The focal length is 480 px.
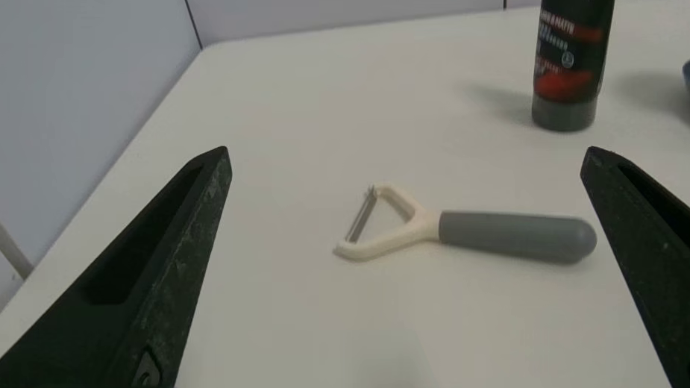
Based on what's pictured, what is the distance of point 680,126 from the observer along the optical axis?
0.340 metres

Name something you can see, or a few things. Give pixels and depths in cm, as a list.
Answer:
- black tube (575, 35): 30.7 cm

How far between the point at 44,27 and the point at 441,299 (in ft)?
1.118

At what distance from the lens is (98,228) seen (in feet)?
1.160

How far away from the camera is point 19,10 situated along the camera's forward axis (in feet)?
1.092

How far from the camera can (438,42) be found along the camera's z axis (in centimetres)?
53.9

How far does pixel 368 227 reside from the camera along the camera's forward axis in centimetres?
30.7

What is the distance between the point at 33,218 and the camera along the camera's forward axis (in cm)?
33.3

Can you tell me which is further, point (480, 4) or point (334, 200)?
point (480, 4)

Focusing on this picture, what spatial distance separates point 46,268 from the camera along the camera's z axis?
12.92 inches

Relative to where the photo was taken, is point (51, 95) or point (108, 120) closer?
point (51, 95)

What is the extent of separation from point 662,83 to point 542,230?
24.2 centimetres

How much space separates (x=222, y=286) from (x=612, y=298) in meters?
0.212

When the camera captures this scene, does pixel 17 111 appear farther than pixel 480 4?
No

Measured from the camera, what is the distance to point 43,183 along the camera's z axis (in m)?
0.346

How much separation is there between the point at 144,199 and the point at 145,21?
0.759 ft

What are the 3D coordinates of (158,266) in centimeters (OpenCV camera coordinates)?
(-3.2, 1.2, 8.4)

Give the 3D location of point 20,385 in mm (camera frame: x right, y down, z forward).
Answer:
(-42, 25, 64)
